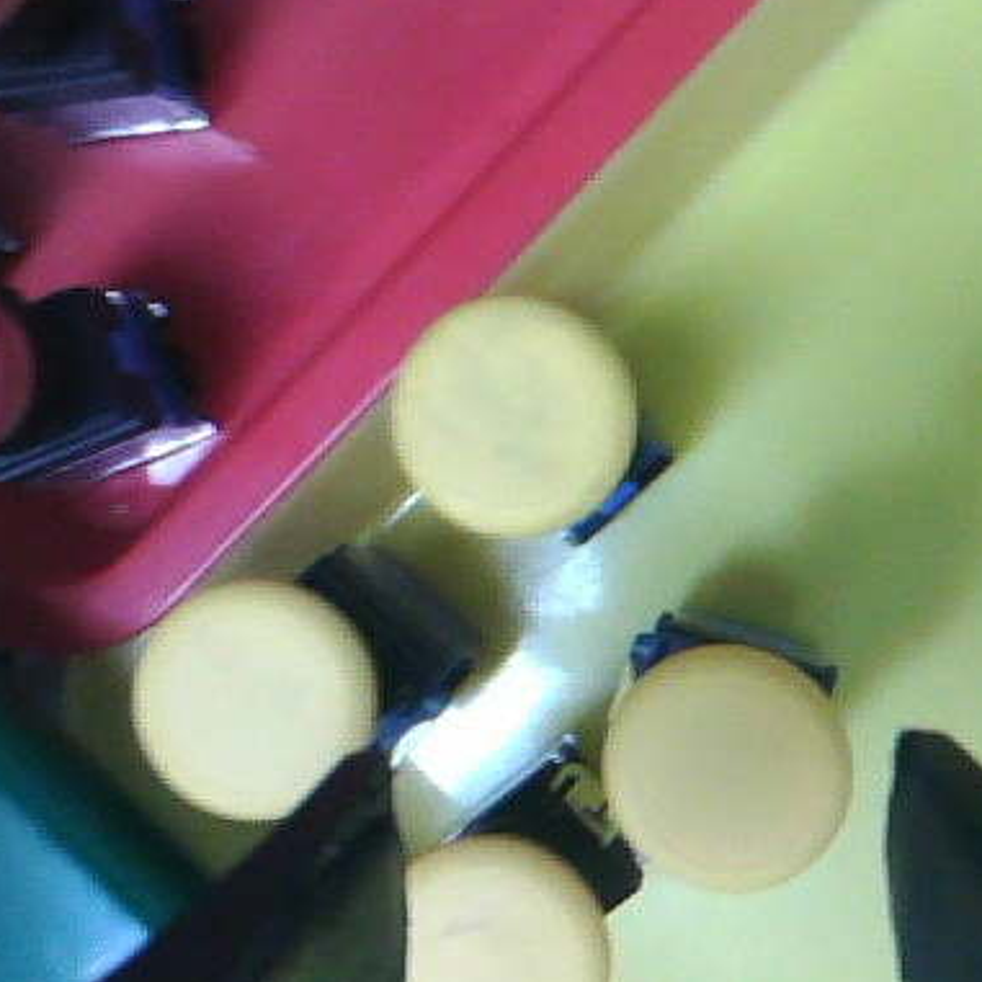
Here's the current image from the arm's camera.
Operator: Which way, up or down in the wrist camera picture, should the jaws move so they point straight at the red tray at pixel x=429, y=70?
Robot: up
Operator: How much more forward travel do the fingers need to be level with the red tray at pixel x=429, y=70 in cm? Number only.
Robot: 19
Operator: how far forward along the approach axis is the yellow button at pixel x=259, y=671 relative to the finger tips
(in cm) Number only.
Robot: 8
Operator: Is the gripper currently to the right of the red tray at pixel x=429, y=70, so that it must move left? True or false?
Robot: True.
